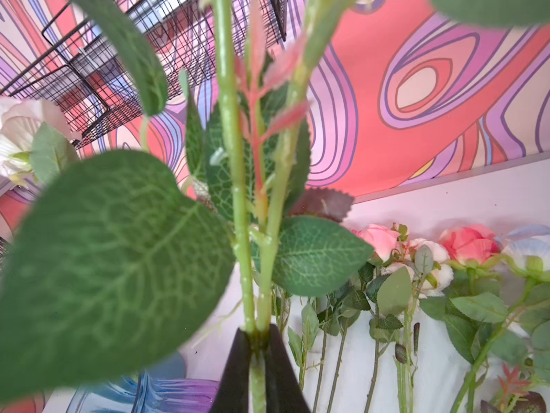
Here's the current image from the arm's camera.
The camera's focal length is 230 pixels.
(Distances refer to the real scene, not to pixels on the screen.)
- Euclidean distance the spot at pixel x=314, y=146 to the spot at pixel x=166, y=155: 34.5 cm
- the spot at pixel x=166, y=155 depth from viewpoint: 53.3 cm
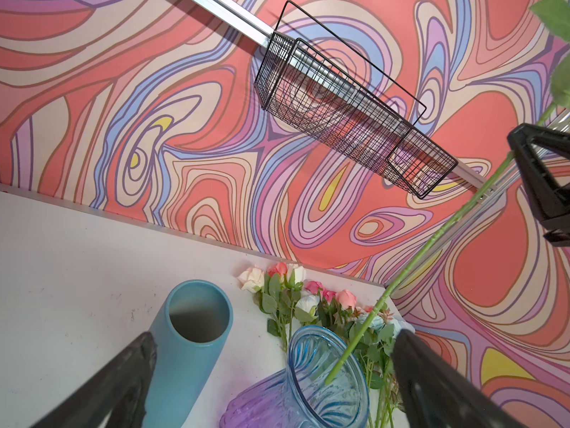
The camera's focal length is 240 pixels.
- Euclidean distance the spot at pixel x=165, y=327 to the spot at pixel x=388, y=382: 54.9 cm
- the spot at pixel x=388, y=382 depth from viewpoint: 55.9 cm
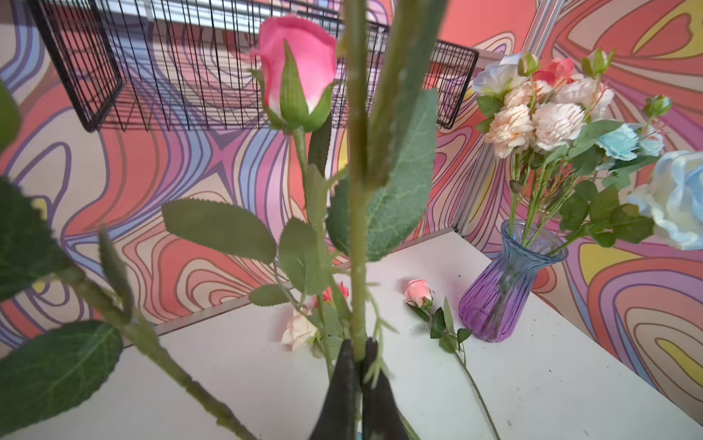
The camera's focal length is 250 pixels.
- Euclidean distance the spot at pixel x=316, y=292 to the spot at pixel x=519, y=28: 71.9 cm
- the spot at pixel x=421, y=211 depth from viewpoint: 8.5 cm
